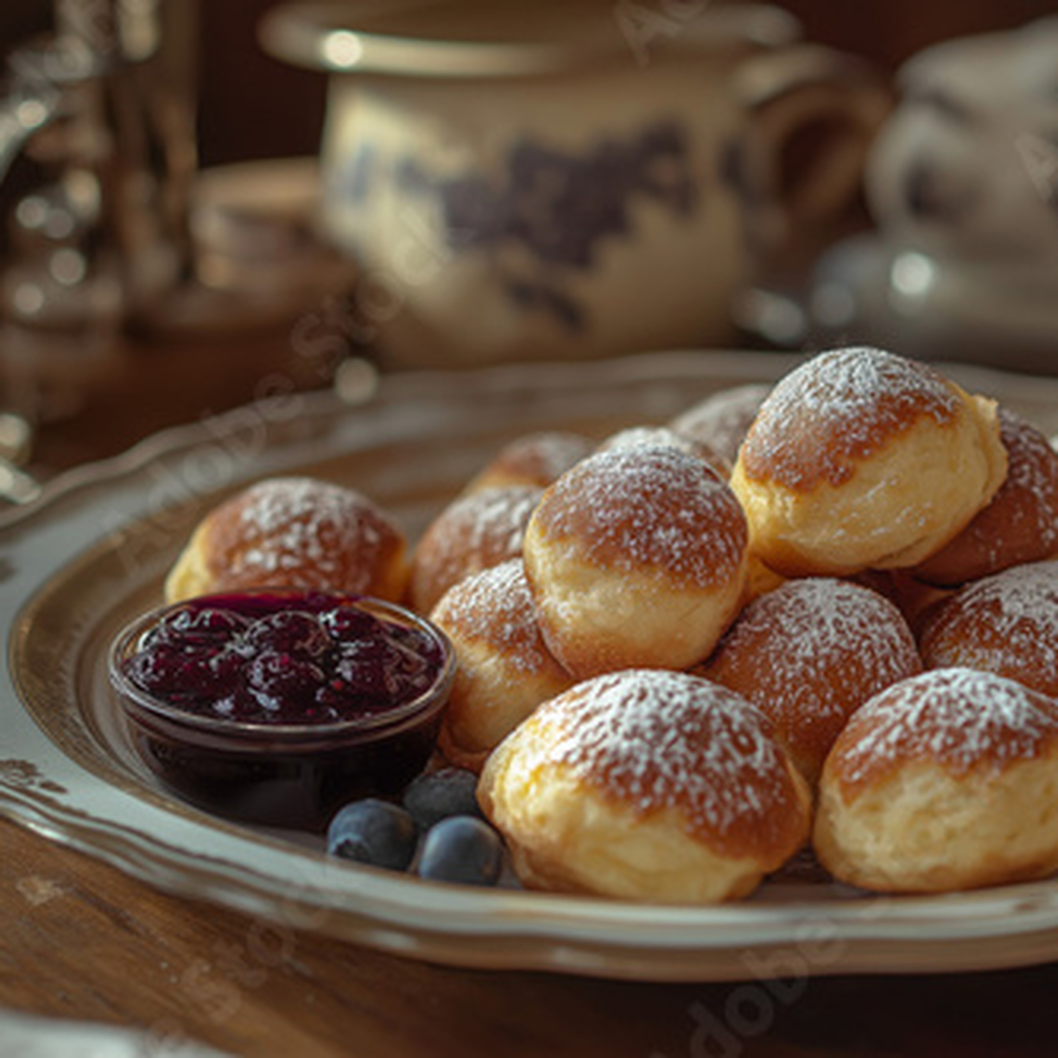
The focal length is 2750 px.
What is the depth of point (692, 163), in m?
0.982
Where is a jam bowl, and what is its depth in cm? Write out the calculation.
Pixel: (283, 701)
Opposite edges: (118, 698), (445, 701)
Span in the image = √((445 - 118)² + (701 - 698)²) = 327 px
True span ≈ 7.6 cm
Depth = focal length · true span / span in the image = 2750 · 7.6 / 327 = 63.9 cm
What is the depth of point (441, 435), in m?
0.840
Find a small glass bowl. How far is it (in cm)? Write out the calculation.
Pixel: (283, 749)
Opposite edges: (128, 730), (435, 733)
Span in the image = √((435 - 128)² + (733 - 730)²) = 307 px
True span ≈ 7.1 cm
Depth = focal length · true span / span in the image = 2750 · 7.1 / 307 = 63.6 cm
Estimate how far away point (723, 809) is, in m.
0.590
